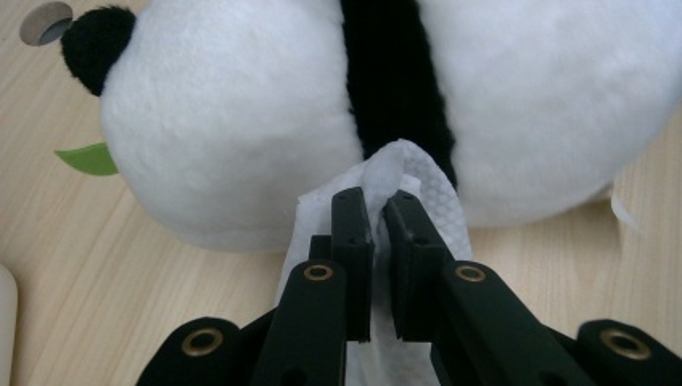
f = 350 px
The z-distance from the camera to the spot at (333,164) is 121 millimetres.
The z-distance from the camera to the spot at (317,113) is 120 millimetres.
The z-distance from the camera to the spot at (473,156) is 128 millimetres.
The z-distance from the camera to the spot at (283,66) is 114 millimetres.
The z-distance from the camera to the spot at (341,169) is 123 millimetres.
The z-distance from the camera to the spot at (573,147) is 123 millimetres.
